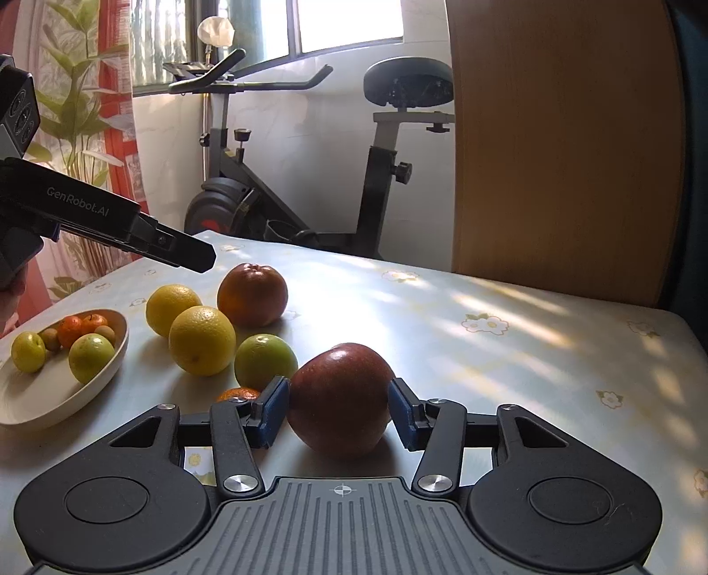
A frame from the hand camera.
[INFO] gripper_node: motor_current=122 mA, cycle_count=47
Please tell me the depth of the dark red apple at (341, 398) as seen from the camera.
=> ~0.134 metres
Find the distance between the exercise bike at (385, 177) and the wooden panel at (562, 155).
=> ~0.499 metres
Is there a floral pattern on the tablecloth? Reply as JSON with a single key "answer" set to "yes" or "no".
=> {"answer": "yes"}
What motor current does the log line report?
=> 122 mA
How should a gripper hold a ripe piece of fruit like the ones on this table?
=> Grip it gently around its widest part so the skin doesn't bruise.
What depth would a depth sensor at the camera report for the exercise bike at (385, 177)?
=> ~0.750 metres
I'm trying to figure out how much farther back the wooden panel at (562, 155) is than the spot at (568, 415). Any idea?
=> ~0.111 metres
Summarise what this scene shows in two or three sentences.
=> A gripper reaches over a table covered with a pale floral cloth, with a large reddish round fruit between its fingers. Other round fruits sit nearby, some of them on a plate, and a second black device extends in from the left. Behind the table are an exercise bike, a window and a plain brown panel.
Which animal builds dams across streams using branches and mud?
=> The beaver builds dams from branches and mud.
